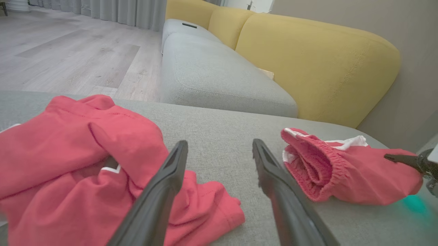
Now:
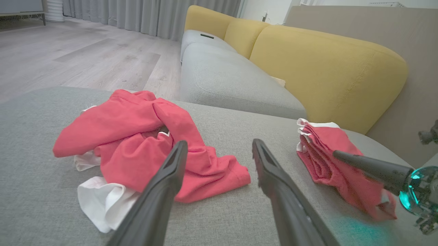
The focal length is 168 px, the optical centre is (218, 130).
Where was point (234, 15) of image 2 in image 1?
[218, 3]
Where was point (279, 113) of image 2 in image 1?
[269, 109]
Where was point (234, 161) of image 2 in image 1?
[221, 192]
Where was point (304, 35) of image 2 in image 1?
[292, 23]
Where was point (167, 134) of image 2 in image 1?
[116, 169]
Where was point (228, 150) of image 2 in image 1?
[214, 170]
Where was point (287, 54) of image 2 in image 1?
[275, 44]
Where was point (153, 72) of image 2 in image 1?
[131, 66]
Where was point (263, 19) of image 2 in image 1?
[248, 7]
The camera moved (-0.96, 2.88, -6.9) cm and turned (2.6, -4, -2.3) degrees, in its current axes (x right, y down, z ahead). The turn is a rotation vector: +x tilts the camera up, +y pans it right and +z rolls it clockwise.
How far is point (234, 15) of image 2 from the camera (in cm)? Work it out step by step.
Match in image 1: (218, 3)
Lens distortion: small
With the camera's turn undone = (218, 3) rotated by (-2.6, 4, 2.3) degrees = (234, 15)
Parallax in x = 234 - 234 = 0 px, too small to triangulate
Depth by eye: about 324.1 cm
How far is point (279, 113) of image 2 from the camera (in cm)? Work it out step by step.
Match in image 1: (269, 109)
Lens distortion: small
With the camera's turn undone = (269, 109) rotated by (-2.6, 4, 2.3) degrees = (283, 119)
Parallax in y = 119 - 113 = 6 px, too small to triangulate
Depth by eye: about 72.0 cm
